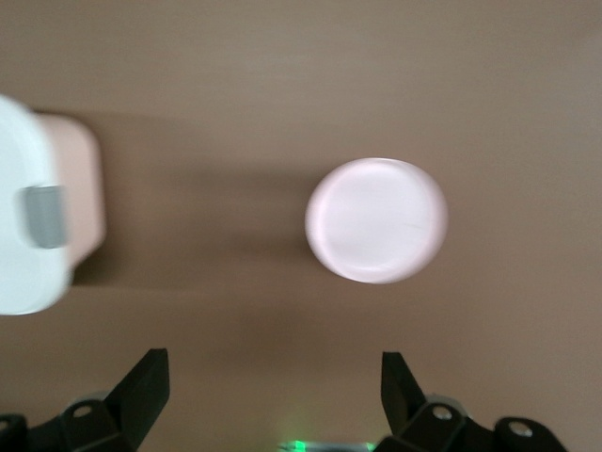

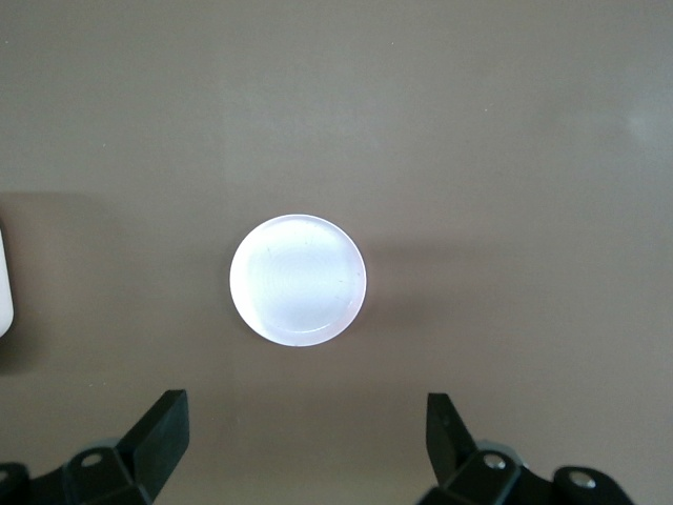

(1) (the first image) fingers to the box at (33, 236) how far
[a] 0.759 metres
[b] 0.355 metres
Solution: [b]
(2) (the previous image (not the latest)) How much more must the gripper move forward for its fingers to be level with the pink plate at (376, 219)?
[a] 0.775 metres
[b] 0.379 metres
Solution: [b]
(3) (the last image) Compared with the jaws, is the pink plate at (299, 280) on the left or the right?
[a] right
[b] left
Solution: [b]
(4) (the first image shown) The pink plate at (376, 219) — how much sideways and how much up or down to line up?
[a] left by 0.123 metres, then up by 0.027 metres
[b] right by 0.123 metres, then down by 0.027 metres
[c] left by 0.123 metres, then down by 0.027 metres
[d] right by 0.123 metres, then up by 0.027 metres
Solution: [d]
